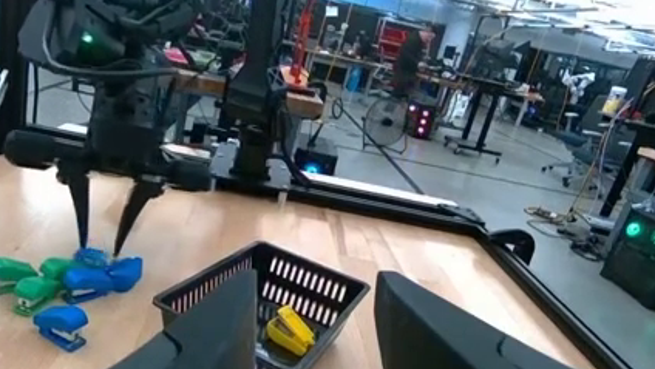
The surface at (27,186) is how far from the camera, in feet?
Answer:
1.9 ft.
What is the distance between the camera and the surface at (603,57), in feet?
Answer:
15.9 ft.
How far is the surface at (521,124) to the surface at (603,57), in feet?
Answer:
2.8 ft.
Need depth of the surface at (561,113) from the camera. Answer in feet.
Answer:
16.4 ft.
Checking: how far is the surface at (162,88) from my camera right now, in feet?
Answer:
1.5 ft.
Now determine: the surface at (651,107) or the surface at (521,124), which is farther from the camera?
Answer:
The surface at (521,124).
